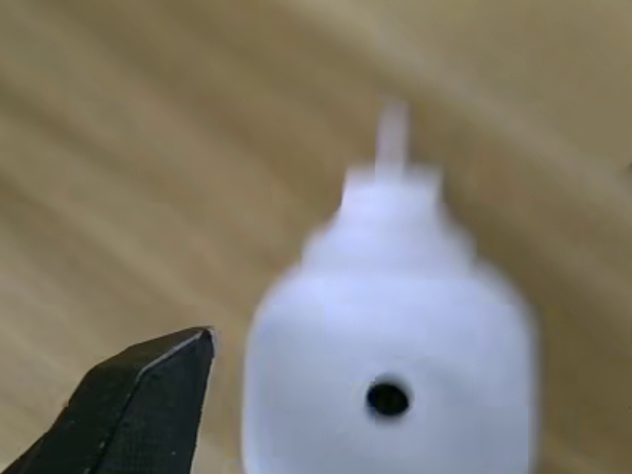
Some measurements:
For this image, is the camera closer to pixel (47, 324) or not, when compared with pixel (174, 380)? Return JSON.
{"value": false}
Please compute the straight-line distance between pixel (47, 324) and pixel (249, 246). (Unit: inches) Return JSON.
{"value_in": 2.3}
need distance pixel (174, 380) to pixel (19, 115)
(Unit: inches) Return JSON.
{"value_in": 4.7}
Let me know the depth of pixel (249, 246). (Unit: inches) Return JSON.
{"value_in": 6.3}
Give the depth of pixel (144, 163) relative to the camera. (Unit: inches) Return JSON.
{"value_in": 6.7}
Range to pixel (19, 115), in inches? Return JSON.
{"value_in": 6.9}
Estimate how far from the lens pixel (187, 211) is. (Unit: inches) Return JSON.
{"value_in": 6.6}
What is the direct line distance between pixel (187, 211) and pixel (144, 163), in inches? Return JSON.
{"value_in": 0.7}
